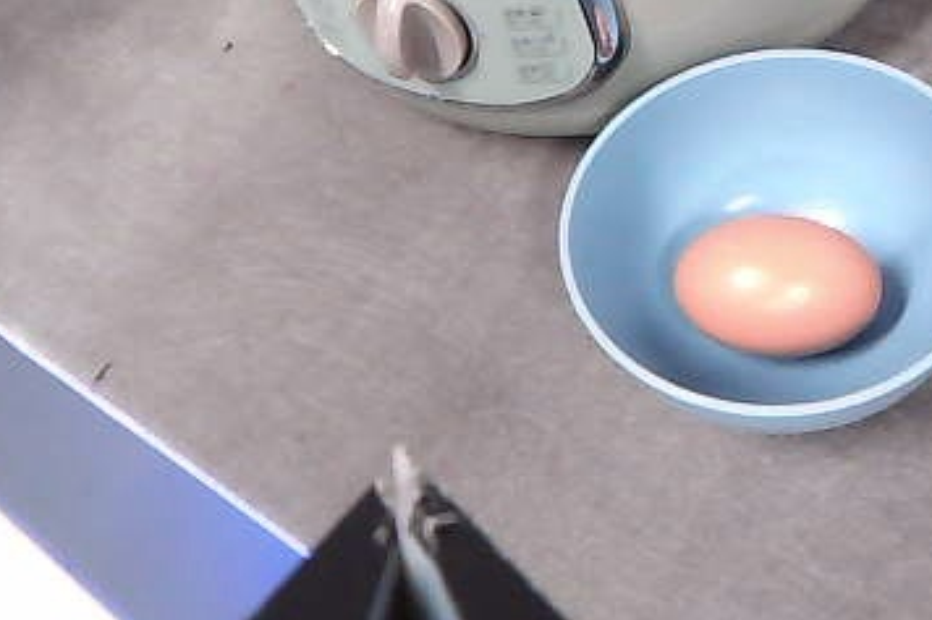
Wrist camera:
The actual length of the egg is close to 2.4 inches.
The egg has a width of 1.7 inches.
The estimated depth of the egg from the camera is 13.6 inches.
